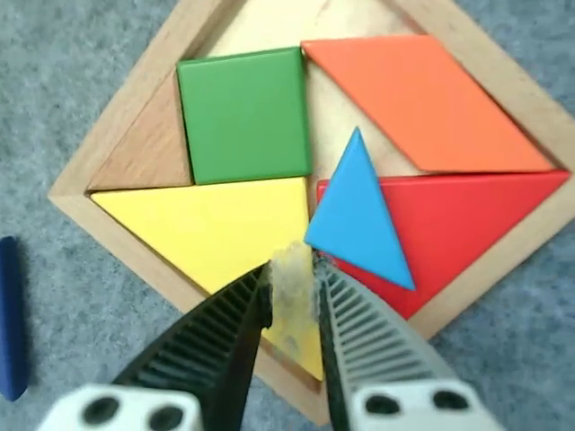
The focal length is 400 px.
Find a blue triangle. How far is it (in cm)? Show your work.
Pixel: (359, 211)
Endpoints: (306, 236), (387, 207)
Span in the image = √((387 − 306)² + (236 − 207)²) = 86 px
Actual span ≈ 2.4 cm
Distance = focal length × actual span / span in the image = 400 × 2.4 / 86 = 11.2 cm
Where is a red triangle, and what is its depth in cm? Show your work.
Pixel: (467, 220)
Endpoints: (416, 177), (482, 253)
Span in the image = √((482 − 416)² + (253 − 177)²) = 101 px
Actual span ≈ 2.9 cm
Distance = focal length × actual span / span in the image = 400 × 2.9 / 101 = 11.5 cm
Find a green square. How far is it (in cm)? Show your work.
Pixel: (243, 118)
Endpoints: (238, 55), (254, 180)
Span in the image = √((254 − 238)² + (180 − 55)²) = 126 px
Actual span ≈ 3.5 cm
Distance = focal length × actual span / span in the image = 400 × 3.5 / 126 = 11.1 cm
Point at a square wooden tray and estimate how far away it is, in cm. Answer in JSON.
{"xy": [121, 118], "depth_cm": 12.2}
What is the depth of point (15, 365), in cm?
15.3
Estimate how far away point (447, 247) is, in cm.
11.8
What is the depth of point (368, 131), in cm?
12.1
